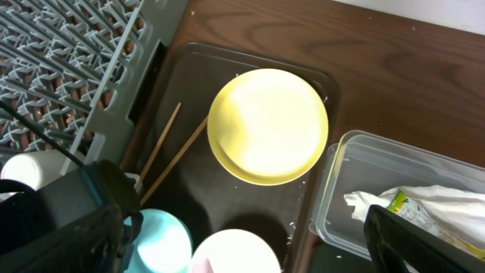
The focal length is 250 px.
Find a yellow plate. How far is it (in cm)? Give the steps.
Location: (268, 120)
Edges: (208, 127), (327, 127)
Apparent size = 327 - 208 = 119 px
Real size: about 18.5 cm
Distance from the camera = focal length * real size / apparent size = 250 * 18.5 / 119 = 38.9 cm
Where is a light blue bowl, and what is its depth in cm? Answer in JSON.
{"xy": [161, 246], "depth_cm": 36.3}
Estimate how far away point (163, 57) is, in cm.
44.3
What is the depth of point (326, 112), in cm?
39.9
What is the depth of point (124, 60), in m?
0.36
